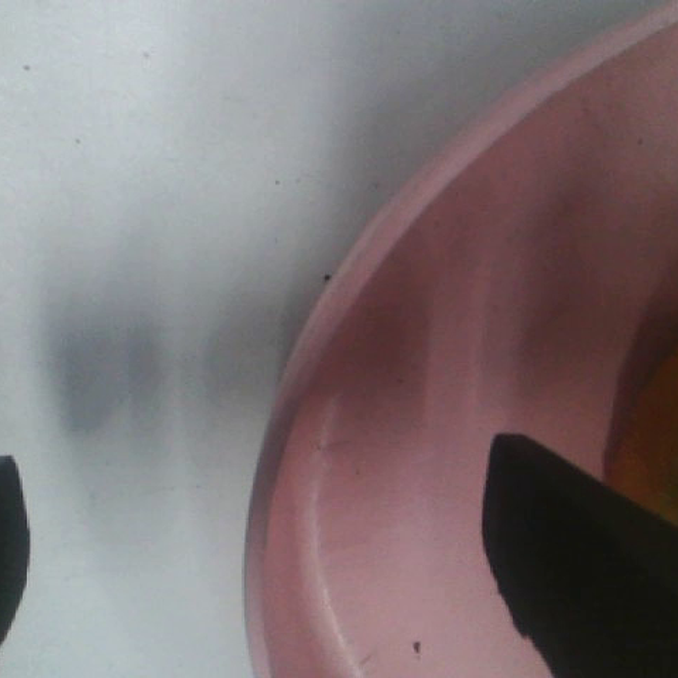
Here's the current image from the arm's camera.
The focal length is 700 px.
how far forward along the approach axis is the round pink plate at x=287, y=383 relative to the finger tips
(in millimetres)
16 mm
